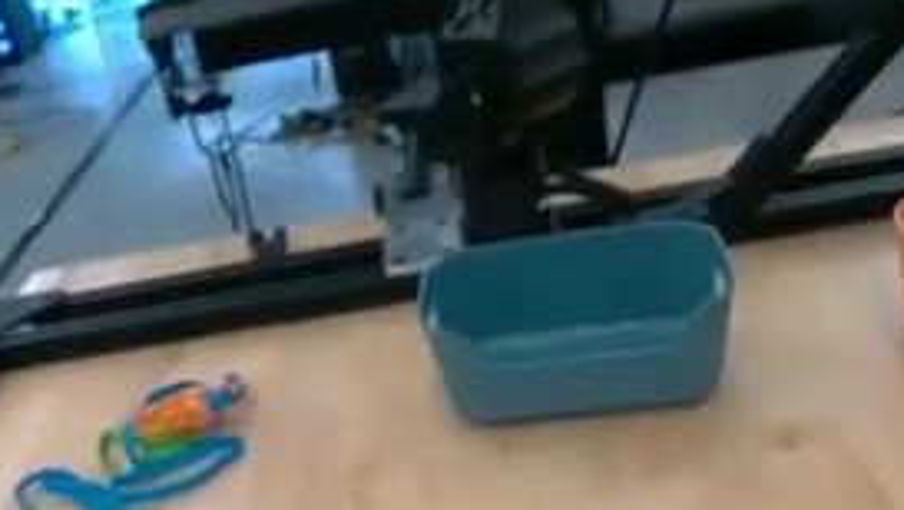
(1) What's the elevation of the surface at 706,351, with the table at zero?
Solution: about 2.8 centimetres
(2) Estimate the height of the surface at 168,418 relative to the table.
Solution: about 1.6 centimetres
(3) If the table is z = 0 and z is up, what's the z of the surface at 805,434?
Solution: about 0.0 centimetres
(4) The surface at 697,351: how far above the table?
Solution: about 2.9 centimetres
